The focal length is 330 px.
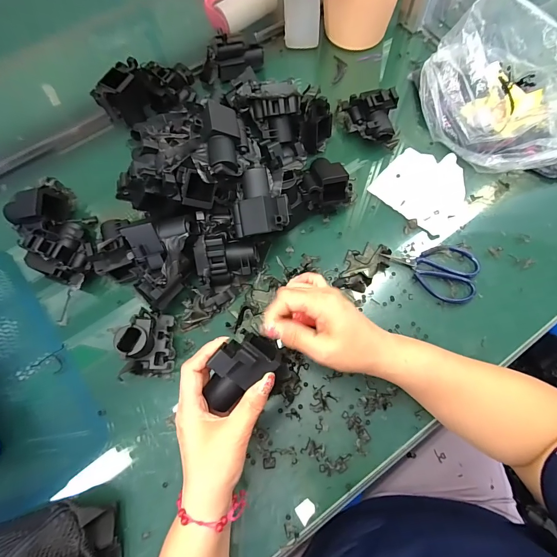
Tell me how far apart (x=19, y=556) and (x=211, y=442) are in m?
0.187

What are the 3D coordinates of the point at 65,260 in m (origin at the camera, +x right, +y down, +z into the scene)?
(-0.246, -0.020, 0.397)

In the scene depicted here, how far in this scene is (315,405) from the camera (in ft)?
1.178

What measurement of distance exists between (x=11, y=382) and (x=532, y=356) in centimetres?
113.2

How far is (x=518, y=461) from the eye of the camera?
0.289 meters

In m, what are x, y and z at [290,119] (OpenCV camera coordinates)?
(0.017, -0.206, 0.427)

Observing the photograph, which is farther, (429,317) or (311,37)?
(311,37)

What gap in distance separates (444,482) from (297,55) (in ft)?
2.333

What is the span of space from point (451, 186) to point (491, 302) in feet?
0.530

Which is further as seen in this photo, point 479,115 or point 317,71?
point 317,71

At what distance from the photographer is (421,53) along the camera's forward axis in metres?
0.563

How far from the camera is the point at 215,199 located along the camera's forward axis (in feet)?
1.197

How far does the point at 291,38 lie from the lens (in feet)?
1.747

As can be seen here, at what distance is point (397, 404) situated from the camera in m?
0.352

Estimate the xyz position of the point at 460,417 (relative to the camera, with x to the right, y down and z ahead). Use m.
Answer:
(0.165, 0.126, 0.286)

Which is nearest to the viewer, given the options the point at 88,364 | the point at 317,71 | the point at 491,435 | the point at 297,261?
the point at 491,435

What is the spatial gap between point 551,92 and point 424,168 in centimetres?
19.3

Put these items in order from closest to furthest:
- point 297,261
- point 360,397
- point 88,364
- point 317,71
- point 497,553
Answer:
point 497,553 → point 360,397 → point 297,261 → point 88,364 → point 317,71

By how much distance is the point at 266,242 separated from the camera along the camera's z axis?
0.425 m

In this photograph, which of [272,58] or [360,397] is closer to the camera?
[360,397]

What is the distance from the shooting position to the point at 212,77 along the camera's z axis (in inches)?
20.12

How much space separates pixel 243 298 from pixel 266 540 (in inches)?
9.82

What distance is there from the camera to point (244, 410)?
27.6 cm
